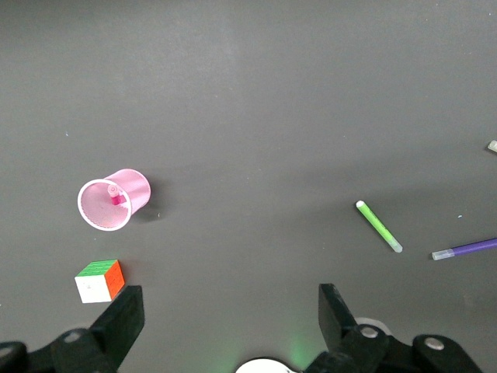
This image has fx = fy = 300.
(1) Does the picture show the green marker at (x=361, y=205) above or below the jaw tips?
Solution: Above.
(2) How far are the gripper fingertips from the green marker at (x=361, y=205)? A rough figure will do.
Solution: 45 centimetres.
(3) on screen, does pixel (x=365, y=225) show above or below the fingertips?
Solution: Above.
